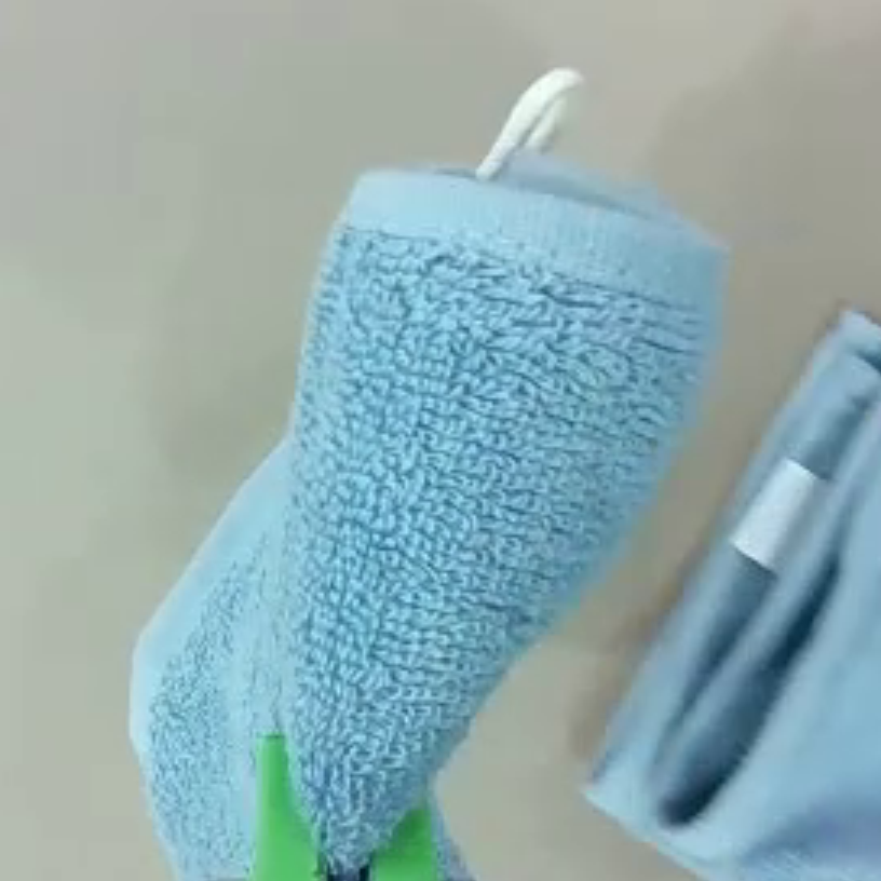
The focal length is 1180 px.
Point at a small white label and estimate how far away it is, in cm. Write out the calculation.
Pixel: (775, 516)
Edges: (749, 560), (802, 466)
Size in the image = √((802 − 749)² + (560 − 466)²) = 108 px
Physical size ≈ 3.2 cm
Depth = focal length × physical size ÷ size in the image = 1180 × 3.2 ÷ 108 = 35.0 cm
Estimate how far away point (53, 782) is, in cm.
43.7
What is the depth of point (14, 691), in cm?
43.9
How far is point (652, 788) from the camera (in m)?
0.330
